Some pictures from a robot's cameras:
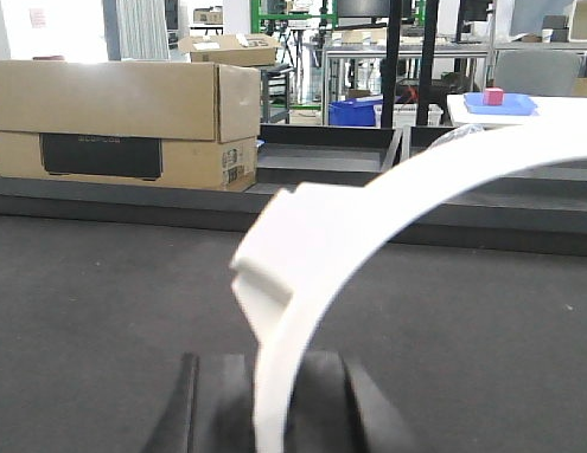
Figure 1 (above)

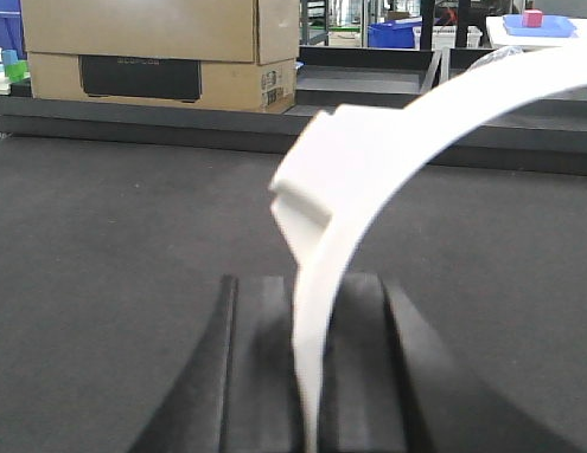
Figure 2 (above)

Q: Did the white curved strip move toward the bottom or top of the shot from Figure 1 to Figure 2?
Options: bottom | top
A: top
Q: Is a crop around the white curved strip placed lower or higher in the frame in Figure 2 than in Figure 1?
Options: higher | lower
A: higher
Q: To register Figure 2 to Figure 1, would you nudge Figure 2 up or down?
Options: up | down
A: down
